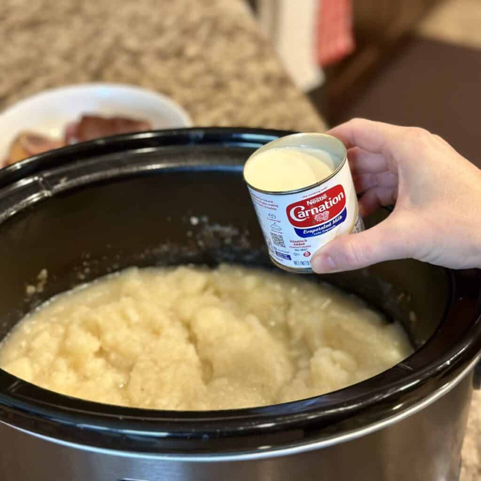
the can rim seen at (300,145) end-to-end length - 63 millimetres
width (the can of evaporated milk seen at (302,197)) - 60 millimetres
